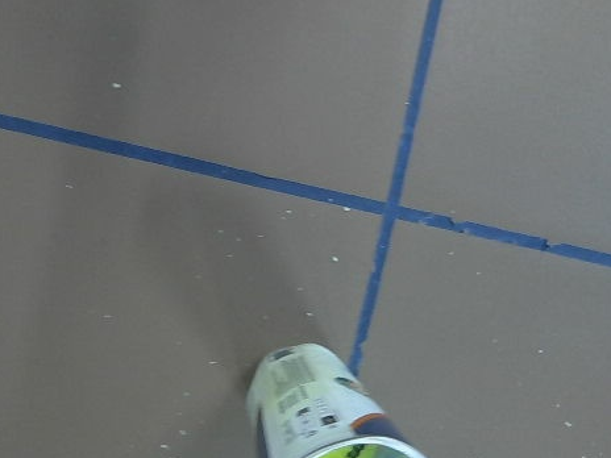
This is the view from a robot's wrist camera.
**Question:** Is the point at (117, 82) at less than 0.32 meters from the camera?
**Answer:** No

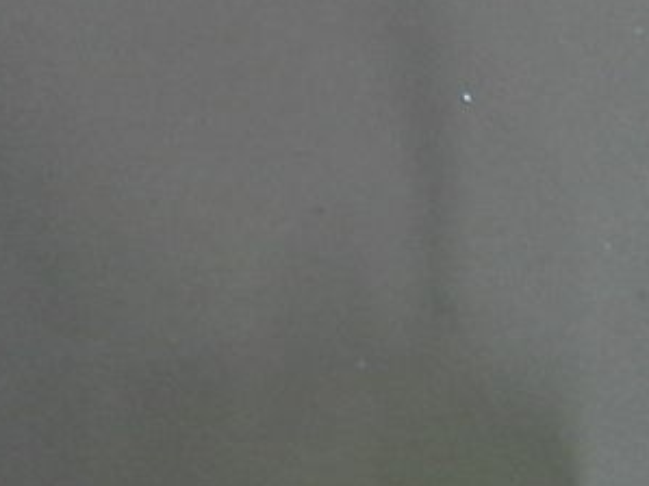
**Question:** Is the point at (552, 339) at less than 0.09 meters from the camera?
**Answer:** No

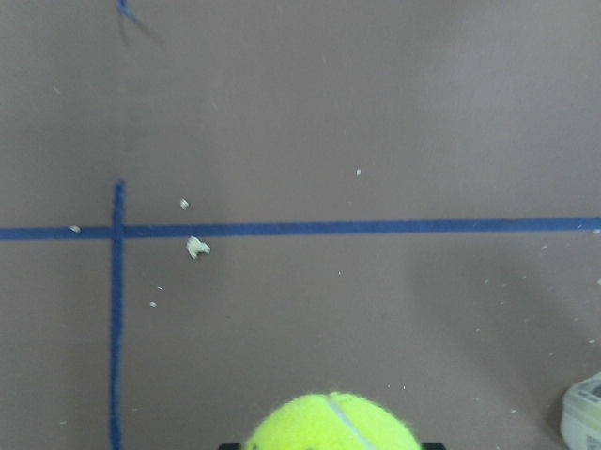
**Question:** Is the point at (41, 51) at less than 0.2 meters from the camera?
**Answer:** No

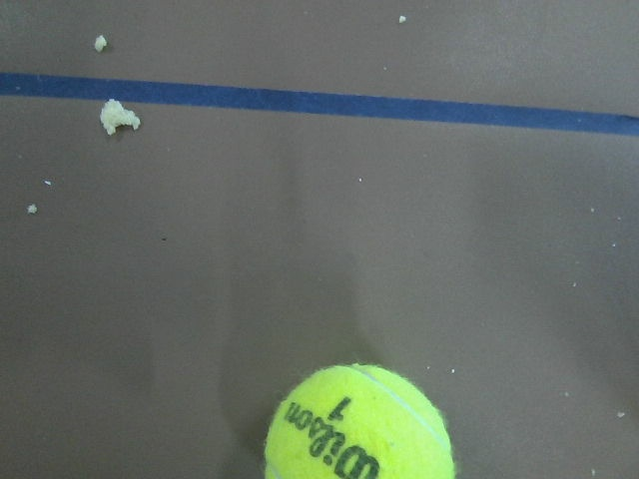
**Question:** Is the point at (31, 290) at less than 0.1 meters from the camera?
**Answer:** No

